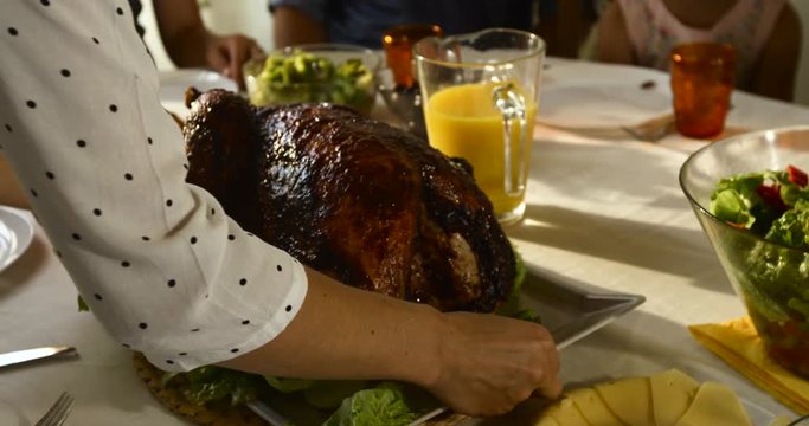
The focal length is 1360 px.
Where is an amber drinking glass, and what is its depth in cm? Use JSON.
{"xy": [702, 86], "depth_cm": 181.0}
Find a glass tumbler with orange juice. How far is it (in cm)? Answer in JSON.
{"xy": [485, 107], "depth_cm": 171.9}
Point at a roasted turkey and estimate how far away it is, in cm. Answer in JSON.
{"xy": [352, 199], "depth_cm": 138.2}
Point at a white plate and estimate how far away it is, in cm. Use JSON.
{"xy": [601, 95], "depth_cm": 200.7}
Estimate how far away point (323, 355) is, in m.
1.214
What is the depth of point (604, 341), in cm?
142.4
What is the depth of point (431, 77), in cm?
173.3
